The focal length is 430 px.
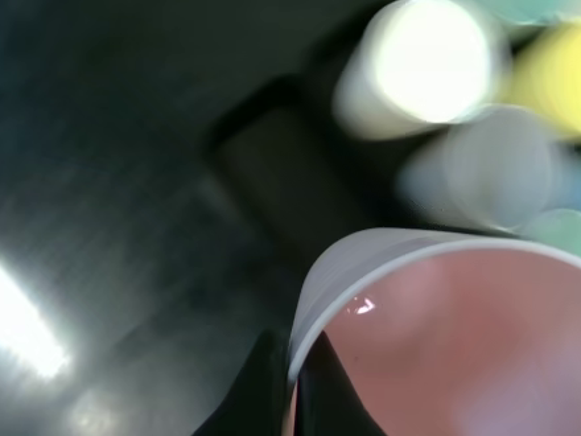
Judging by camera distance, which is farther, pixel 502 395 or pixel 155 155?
pixel 155 155

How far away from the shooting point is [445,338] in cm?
12.3

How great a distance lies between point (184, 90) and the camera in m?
0.289

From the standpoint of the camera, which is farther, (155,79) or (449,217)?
(155,79)

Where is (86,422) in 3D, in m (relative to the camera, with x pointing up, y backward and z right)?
(-0.126, -0.255, -0.126)

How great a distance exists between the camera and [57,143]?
0.867ft

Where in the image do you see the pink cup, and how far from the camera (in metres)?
[491,357], 0.110 metres

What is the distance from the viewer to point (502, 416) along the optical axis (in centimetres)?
10.4

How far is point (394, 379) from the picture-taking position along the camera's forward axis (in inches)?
5.10

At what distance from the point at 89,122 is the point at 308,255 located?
0.560 ft

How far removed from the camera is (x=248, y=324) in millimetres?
288

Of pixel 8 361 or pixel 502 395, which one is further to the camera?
pixel 8 361

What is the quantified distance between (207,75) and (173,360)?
19.2 cm

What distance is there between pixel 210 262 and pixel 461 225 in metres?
0.159

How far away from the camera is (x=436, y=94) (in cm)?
24.4

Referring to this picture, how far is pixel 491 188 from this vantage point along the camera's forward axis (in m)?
0.247

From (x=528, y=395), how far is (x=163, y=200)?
0.765 ft

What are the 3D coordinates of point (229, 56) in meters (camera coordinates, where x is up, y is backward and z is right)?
(0.113, -0.300, -0.043)
